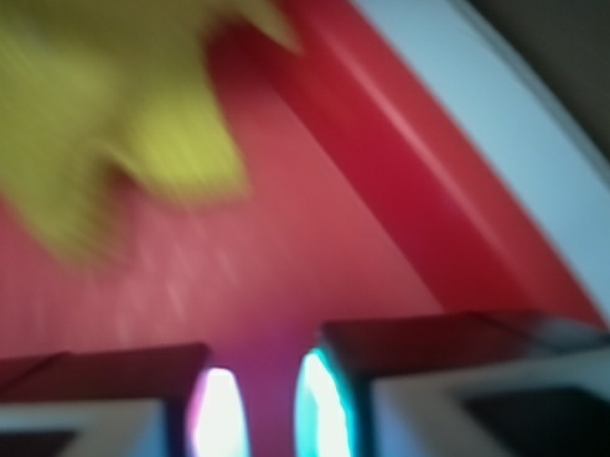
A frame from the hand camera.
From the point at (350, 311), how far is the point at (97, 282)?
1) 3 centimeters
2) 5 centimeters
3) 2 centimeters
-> 2) 5 centimeters
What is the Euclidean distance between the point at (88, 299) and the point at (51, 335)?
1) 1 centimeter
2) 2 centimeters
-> 1) 1 centimeter
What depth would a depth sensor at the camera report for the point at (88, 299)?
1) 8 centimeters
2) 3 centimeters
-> 1) 8 centimeters
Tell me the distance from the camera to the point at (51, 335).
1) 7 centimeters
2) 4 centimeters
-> 1) 7 centimeters
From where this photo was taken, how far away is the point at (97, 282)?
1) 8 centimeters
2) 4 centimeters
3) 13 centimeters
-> 1) 8 centimeters
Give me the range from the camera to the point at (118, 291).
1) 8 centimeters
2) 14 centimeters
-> 1) 8 centimeters
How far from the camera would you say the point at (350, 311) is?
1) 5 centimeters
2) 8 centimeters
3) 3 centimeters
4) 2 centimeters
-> 2) 8 centimeters
